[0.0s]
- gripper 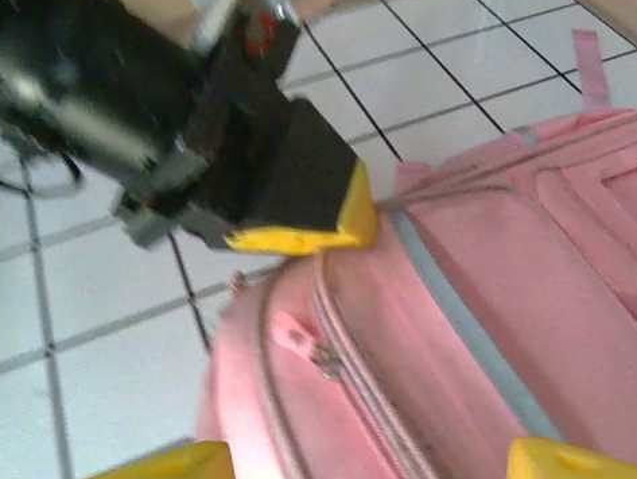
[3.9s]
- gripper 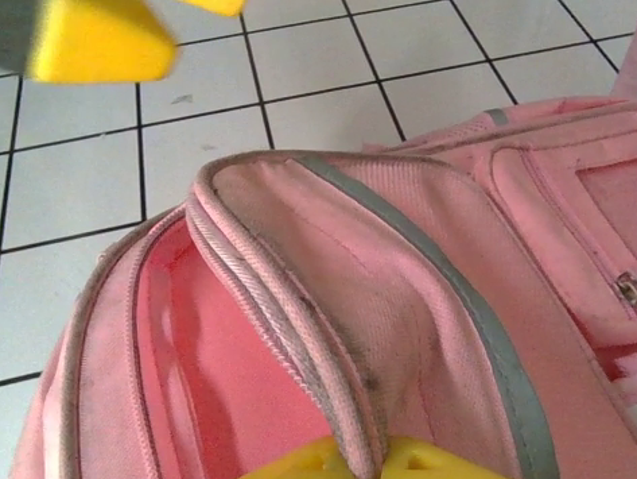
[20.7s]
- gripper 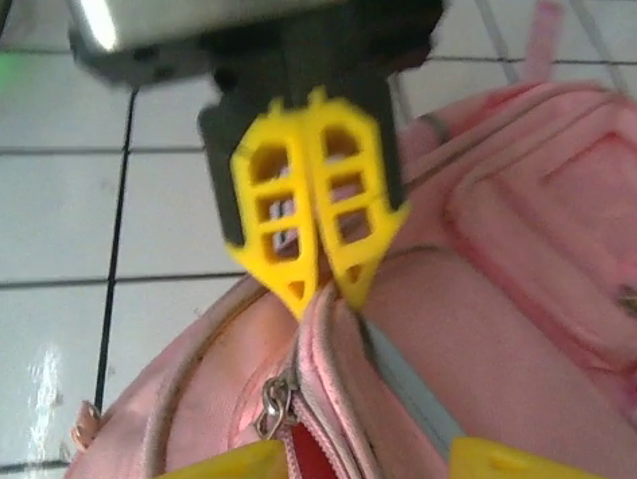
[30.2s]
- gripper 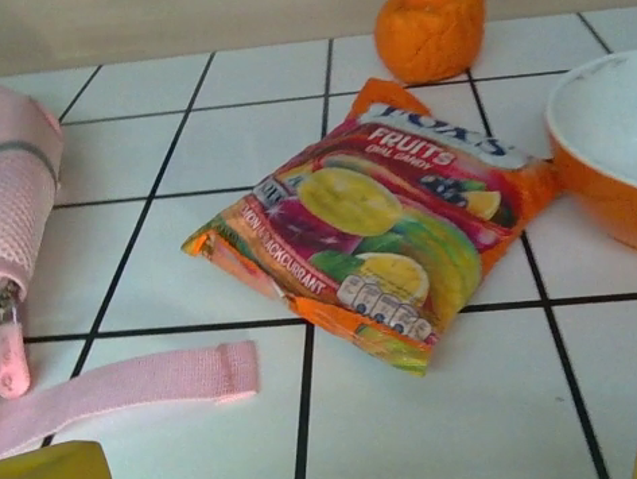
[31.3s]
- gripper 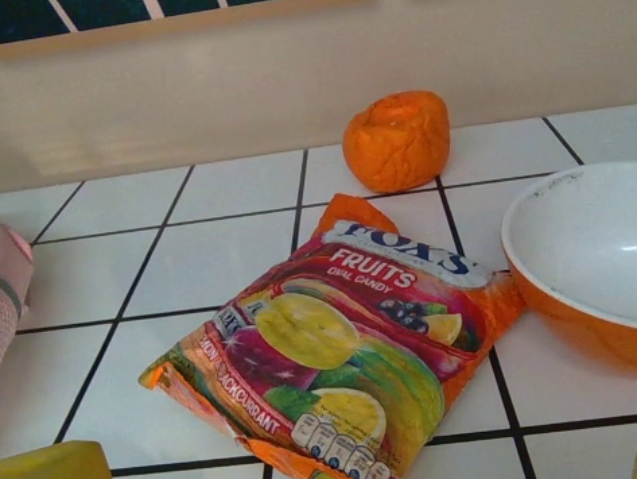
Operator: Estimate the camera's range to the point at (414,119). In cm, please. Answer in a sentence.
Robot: The image puts the point at (414,119) at a depth of 35.0 cm.
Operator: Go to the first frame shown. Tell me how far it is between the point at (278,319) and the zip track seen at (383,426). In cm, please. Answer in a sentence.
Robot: The segment joining the point at (278,319) and the zip track seen at (383,426) has a length of 6.7 cm.
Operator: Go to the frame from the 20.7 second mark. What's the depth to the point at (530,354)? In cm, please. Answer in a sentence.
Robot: Looking through the camera, the point at (530,354) is about 19.7 cm away.
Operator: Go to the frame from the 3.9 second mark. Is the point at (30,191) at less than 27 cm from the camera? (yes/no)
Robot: No
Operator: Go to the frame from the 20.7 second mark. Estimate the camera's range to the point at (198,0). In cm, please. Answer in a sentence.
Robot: Relative to the camera, the point at (198,0) sits at a depth of 8.3 cm.
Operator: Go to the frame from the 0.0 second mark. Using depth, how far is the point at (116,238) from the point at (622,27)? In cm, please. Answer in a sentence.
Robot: The distance from the point at (116,238) to the point at (622,27) is 56.0 cm.
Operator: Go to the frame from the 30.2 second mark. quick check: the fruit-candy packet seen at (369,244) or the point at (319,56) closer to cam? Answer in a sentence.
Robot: Depth-wise, of the fruit-candy packet seen at (369,244) and the point at (319,56), the nearer is the fruit-candy packet seen at (369,244).
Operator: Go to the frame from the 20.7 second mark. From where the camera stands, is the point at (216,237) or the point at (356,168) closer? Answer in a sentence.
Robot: Of the point at (216,237) and the point at (356,168), the lower depth value goes to the point at (356,168).
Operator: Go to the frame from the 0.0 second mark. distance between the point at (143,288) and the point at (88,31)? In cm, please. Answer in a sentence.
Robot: Measured in 3D, the distance from the point at (143,288) to the point at (88,31) is 25.8 cm.
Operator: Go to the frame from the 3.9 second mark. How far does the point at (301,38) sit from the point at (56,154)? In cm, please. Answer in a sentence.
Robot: From the point at (56,154) to the point at (301,38) it is 23.3 cm.
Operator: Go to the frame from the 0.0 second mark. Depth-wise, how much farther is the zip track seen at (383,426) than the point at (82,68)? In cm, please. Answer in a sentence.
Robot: Measured from the camera, the zip track seen at (383,426) sits behind the point at (82,68) by 3.2 cm.
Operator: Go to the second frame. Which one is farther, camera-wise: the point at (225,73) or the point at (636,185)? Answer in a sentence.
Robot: Out of the point at (225,73) and the point at (636,185), the one further from the camera is the point at (225,73).
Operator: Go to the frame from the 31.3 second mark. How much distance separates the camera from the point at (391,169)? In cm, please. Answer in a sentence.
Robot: The image puts the point at (391,169) at a depth of 35.6 cm.
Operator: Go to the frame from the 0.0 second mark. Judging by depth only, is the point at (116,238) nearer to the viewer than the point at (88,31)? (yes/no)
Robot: No
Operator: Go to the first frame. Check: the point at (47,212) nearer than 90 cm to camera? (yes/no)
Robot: Yes
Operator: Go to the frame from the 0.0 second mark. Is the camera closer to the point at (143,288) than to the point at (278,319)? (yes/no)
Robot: No
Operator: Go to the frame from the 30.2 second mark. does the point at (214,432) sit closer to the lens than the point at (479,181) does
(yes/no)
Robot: Yes
